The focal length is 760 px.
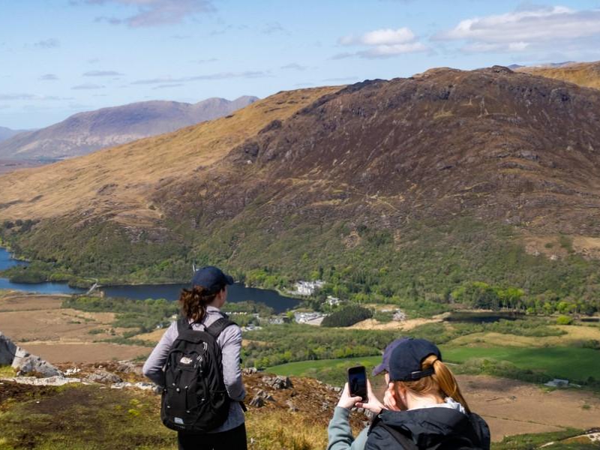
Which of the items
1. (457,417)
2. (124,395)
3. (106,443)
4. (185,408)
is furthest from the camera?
(124,395)

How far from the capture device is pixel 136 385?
21094mm

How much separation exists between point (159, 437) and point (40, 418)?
277 cm

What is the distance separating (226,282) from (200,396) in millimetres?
1443

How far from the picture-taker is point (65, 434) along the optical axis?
50.9 feet

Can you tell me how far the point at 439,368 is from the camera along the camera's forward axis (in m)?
6.91

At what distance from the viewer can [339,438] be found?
7.56 m

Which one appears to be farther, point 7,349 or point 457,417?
point 7,349

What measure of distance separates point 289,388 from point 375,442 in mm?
17599

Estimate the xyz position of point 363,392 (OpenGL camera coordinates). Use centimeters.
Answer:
(63, -168, -761)

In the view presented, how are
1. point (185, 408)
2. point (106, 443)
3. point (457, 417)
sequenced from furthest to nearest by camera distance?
point (106, 443) → point (185, 408) → point (457, 417)

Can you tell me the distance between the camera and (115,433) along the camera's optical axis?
630 inches

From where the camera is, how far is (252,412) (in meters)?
19.4

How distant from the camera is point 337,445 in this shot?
24.5 ft

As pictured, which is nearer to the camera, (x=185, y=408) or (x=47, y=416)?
(x=185, y=408)

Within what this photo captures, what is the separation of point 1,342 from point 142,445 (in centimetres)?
994

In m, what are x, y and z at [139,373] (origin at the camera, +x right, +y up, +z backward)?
(-5.13, -4.73, -24.18)

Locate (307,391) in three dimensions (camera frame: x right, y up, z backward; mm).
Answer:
(226, -5321, -24332)

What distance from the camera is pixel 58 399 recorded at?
1845 centimetres

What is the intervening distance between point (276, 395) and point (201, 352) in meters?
14.3

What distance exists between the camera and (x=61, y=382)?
20443mm

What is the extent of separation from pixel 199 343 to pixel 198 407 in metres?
0.78

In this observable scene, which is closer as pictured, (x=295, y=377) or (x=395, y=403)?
(x=395, y=403)
